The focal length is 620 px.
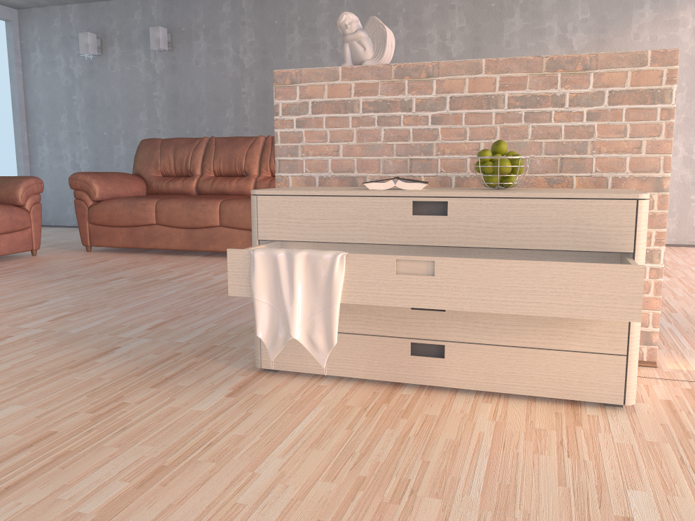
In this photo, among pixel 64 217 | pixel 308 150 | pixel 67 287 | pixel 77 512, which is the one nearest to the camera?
pixel 77 512

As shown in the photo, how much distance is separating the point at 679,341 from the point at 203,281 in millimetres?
2572

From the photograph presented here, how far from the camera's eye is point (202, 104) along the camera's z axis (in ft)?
21.4

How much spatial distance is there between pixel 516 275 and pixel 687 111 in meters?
4.54

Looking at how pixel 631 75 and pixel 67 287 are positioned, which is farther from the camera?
pixel 67 287

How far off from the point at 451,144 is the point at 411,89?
0.81 ft

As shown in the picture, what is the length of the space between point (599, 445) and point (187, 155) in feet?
15.4

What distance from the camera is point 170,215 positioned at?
4805 millimetres

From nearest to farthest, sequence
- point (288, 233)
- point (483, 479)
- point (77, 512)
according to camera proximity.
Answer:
point (77, 512) < point (483, 479) < point (288, 233)

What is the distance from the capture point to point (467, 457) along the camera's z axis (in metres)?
1.47

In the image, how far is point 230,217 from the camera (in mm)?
4658

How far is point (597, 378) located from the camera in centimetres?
175

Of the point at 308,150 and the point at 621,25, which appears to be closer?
the point at 308,150

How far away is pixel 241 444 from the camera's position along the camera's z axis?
1.55 m

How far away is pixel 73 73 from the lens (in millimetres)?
6960

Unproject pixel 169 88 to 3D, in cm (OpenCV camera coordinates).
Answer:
(-190, -184, 663)

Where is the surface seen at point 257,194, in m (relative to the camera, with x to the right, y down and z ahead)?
(-0.29, -0.21, 1.99)

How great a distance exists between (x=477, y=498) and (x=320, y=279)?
714mm

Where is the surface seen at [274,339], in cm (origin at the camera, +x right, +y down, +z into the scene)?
(-21, 23, 180)

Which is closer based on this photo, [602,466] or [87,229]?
[602,466]

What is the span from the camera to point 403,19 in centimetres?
579

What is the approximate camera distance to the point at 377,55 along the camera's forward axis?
2315 mm

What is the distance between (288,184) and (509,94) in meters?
0.89
